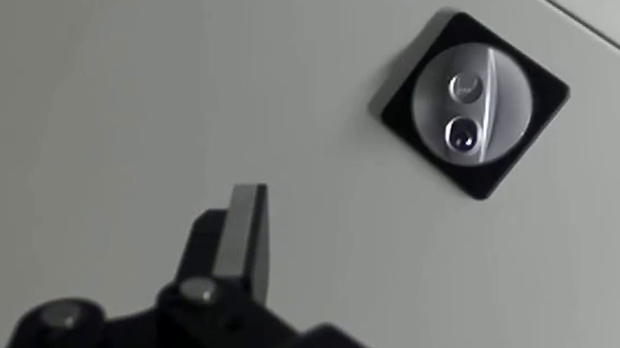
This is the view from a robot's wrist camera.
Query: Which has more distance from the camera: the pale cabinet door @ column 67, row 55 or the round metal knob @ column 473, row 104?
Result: the pale cabinet door
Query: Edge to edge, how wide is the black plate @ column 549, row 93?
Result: 9.6 cm
